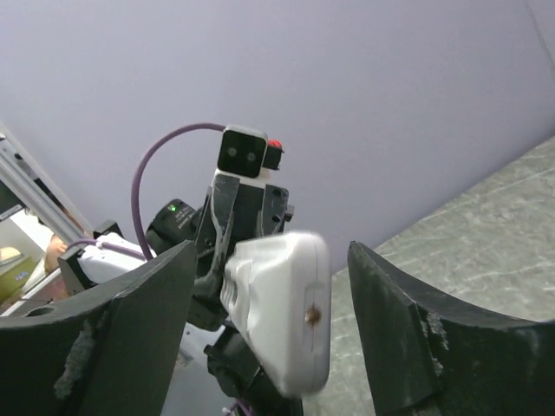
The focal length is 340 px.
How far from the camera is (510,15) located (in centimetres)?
65.8

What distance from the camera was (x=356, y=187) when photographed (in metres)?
0.74

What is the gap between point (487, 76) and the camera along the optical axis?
2.255ft

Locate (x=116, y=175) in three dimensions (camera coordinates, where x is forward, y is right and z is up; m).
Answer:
(0.709, -0.349, 0.064)

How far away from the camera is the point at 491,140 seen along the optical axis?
72.4 centimetres

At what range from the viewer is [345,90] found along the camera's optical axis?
0.68m

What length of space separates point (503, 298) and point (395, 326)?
46.1cm

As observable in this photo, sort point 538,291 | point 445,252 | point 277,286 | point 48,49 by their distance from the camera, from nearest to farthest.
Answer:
point 277,286
point 538,291
point 445,252
point 48,49

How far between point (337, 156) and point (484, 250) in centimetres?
32.5

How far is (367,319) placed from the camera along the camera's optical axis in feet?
0.36

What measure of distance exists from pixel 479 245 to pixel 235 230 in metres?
0.46

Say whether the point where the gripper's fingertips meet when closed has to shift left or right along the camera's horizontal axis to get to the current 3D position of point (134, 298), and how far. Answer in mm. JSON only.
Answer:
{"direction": "left", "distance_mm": 33}

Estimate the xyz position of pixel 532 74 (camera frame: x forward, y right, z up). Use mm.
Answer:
(691, 508, 269)

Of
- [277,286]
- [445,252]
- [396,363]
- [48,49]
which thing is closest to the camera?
[396,363]

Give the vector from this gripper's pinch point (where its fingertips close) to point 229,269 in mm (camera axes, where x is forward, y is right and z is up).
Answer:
(26, -23, -14)

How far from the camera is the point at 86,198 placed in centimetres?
71.9

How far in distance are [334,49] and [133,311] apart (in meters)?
0.68

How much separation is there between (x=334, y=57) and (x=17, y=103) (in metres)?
0.63

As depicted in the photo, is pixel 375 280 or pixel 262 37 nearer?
pixel 375 280

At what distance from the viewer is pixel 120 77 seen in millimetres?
657

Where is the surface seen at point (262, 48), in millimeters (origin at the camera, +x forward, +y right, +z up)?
(653, -41, 304)

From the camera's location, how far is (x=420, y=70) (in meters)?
0.68

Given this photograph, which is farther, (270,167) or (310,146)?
(310,146)

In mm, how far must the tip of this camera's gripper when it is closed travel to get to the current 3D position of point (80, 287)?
461

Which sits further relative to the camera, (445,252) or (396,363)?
(445,252)

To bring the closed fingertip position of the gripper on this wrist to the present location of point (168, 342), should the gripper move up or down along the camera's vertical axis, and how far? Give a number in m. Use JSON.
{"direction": "down", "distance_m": 0.026}

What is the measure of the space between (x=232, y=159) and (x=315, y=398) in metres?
0.39
